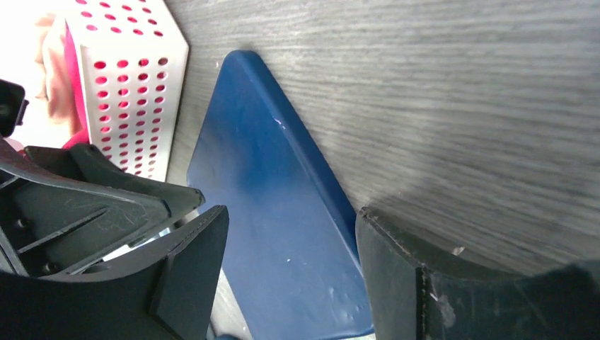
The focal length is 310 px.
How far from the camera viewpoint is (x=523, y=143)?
92mm

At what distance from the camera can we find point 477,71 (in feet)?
0.32

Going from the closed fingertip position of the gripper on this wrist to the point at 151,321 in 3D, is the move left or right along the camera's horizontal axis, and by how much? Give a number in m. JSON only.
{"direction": "left", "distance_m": 0.031}

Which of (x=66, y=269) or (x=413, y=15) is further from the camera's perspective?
(x=66, y=269)

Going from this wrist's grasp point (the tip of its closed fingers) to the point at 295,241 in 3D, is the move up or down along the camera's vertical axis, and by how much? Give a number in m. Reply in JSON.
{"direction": "down", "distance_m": 0.022}

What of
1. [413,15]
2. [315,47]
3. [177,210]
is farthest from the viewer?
[177,210]

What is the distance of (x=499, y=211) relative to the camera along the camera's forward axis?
0.10 meters

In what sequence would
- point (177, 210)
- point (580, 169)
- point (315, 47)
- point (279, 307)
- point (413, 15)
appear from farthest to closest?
point (177, 210) → point (279, 307) → point (315, 47) → point (413, 15) → point (580, 169)

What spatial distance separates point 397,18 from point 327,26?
0.04 meters

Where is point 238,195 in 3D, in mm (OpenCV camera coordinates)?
(-44, 16, 230)

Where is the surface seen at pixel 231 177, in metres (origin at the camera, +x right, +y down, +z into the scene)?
(-0.049, 0.003, 0.231)

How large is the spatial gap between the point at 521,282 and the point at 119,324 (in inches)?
2.82

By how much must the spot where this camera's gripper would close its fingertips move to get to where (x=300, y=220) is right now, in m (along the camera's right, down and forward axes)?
(0.005, 0.008, 0.024)

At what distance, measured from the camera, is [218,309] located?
36.4 centimetres

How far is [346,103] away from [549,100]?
76mm

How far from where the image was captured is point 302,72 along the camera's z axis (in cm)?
16.1

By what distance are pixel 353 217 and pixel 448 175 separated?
0.05 meters

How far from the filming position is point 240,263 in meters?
0.26

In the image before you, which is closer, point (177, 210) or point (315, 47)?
point (315, 47)

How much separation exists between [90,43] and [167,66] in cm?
5.9

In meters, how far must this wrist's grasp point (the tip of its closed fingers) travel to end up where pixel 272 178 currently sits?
0.04

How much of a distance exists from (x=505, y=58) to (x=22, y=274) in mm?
240

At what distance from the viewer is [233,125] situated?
208mm

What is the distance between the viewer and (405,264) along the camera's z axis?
3.23 inches

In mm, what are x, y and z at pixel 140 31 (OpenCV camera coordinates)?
(-123, -112, 239)

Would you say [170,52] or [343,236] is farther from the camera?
[170,52]

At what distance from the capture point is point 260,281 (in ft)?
0.77
